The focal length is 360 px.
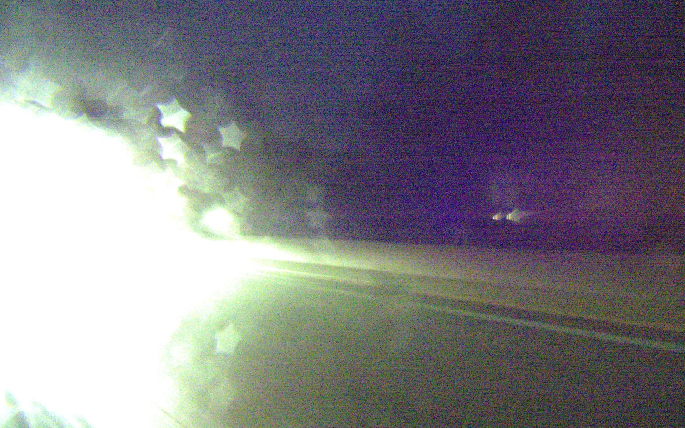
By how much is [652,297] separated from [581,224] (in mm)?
2792

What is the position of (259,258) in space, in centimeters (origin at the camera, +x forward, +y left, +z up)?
(1012, 222, -127)

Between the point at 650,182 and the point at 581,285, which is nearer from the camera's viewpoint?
the point at 581,285

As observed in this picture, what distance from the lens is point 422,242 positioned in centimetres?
694

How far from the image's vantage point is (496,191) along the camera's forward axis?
3299 centimetres

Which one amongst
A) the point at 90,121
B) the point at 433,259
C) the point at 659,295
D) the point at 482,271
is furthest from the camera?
the point at 433,259

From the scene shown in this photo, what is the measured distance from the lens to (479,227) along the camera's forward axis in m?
8.00

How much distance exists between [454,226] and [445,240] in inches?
68.2

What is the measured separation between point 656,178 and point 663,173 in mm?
866

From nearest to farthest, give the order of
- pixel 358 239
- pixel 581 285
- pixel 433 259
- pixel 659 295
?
pixel 659 295, pixel 581 285, pixel 433 259, pixel 358 239

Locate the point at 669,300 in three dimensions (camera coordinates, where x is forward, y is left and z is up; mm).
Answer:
(4574, -4270, -1098)

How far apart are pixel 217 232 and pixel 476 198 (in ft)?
91.9

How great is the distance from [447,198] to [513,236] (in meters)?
29.0

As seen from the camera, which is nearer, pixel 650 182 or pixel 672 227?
pixel 672 227

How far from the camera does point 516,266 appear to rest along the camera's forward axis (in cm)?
581

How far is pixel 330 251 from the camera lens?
8.44 metres

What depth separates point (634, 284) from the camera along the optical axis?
483 cm

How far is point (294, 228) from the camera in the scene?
35.1ft

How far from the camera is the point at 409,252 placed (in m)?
7.07

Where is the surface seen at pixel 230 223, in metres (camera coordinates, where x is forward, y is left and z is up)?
(14.05, 4.20, -0.39)

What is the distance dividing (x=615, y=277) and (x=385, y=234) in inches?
172

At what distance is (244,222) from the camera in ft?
45.4
